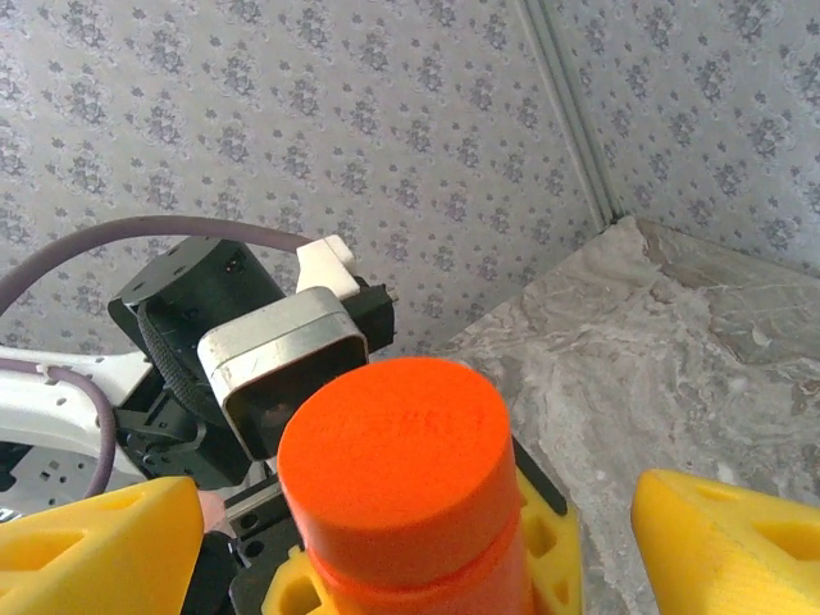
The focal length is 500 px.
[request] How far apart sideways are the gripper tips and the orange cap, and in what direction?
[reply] Left: 0.4 centimetres.
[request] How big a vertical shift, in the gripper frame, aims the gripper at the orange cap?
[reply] Up: 1.0 centimetres.
